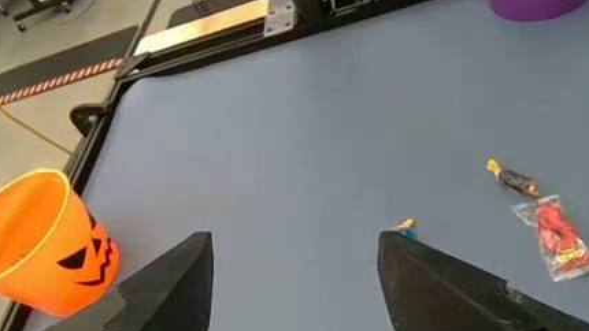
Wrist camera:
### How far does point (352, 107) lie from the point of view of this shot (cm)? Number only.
57.7

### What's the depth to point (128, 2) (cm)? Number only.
378.4

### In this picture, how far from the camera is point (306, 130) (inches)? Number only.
22.7

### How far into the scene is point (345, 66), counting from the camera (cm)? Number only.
64.4

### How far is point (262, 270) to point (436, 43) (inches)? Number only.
15.2

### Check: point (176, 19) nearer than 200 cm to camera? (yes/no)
no

